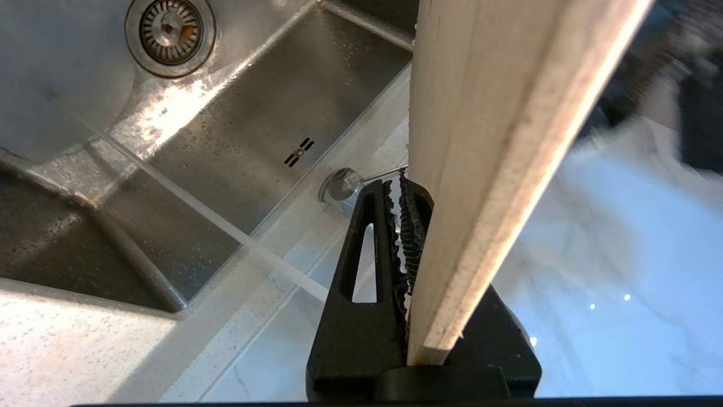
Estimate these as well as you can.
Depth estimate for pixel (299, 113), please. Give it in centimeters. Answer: approximately 52.6 centimeters
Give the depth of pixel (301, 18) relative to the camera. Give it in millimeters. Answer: approximately 586 millimeters
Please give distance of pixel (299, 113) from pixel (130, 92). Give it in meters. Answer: approximately 0.211 meters
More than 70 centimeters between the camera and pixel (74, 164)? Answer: no
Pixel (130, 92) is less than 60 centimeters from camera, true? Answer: yes
